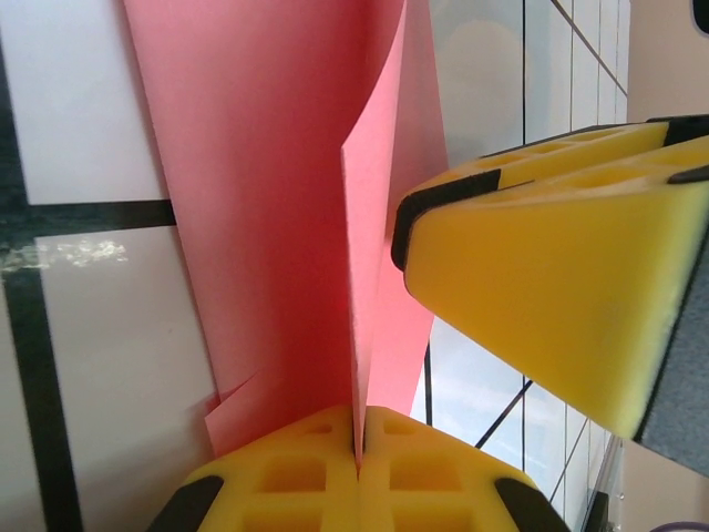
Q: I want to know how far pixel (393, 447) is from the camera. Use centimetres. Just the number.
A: 7.2
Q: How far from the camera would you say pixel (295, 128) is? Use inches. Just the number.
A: 3.2
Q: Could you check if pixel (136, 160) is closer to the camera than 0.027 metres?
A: nope
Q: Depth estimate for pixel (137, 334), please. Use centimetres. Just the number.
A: 6.5
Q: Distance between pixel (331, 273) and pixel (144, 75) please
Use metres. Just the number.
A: 0.047
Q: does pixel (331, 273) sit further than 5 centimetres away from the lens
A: yep
